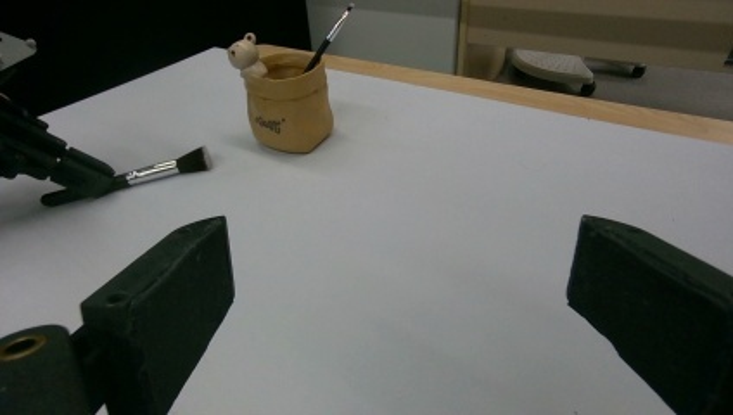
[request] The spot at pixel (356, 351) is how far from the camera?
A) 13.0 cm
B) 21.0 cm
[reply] B)
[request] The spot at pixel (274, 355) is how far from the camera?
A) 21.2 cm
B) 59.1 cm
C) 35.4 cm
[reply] A)
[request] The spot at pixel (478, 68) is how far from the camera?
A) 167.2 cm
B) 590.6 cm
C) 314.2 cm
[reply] A)
